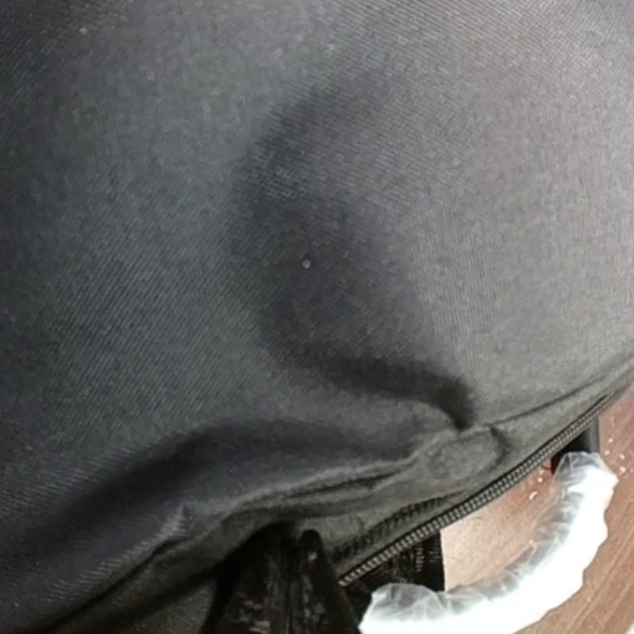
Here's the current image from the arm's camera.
> Distance, please: fingertips to the bag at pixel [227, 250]. (Unit: cm) Roughly is fine.
7 centimetres
